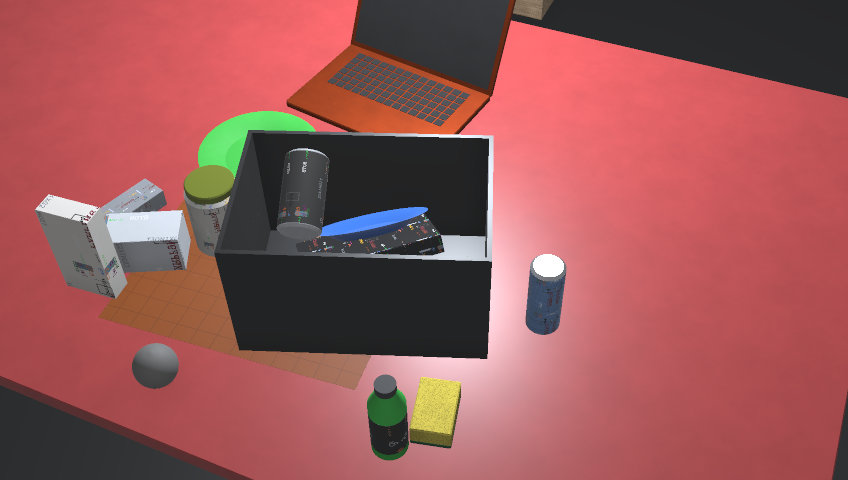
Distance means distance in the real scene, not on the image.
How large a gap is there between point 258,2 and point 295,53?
215 mm

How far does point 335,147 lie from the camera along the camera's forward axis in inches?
60.12

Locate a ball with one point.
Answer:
(155, 365)

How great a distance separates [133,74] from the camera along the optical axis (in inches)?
78.27

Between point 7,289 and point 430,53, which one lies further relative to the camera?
point 430,53

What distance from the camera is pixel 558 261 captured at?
4.709 feet

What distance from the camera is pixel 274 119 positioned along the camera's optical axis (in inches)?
73.25

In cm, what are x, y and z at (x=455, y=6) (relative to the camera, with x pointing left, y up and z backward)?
(-6.0, 44.8, -188.2)

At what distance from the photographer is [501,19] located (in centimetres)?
184.1

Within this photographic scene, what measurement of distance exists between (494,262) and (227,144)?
22.31 inches

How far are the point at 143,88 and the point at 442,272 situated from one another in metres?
0.915

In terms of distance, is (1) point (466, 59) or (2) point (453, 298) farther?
(1) point (466, 59)

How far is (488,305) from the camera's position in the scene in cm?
139.0

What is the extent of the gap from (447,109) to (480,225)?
33.0 cm

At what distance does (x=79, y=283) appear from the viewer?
1.580 metres

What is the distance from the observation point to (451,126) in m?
1.838

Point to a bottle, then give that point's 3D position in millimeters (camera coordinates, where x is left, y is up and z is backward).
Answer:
[388, 419], at (47, -237, -1291)

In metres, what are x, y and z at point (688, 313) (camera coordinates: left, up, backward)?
(-0.414, -0.115, -1.535)

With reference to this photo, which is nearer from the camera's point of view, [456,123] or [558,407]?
[558,407]
